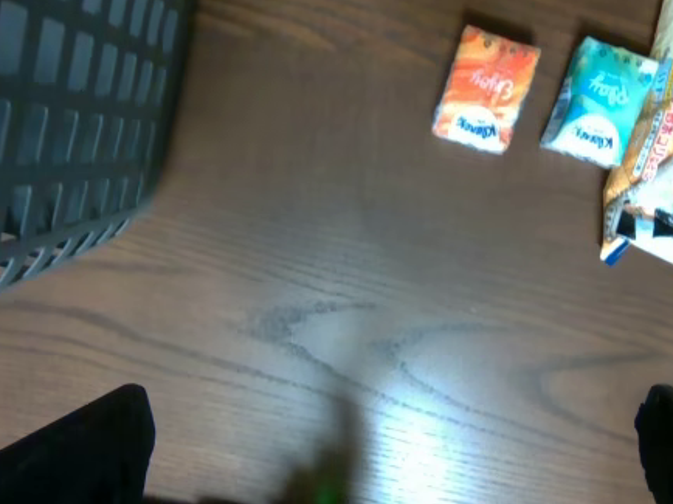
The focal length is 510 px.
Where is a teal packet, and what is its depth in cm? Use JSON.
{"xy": [611, 75], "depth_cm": 32.5}
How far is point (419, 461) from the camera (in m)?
0.402
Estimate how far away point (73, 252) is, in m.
0.287
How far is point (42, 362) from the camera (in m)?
0.408
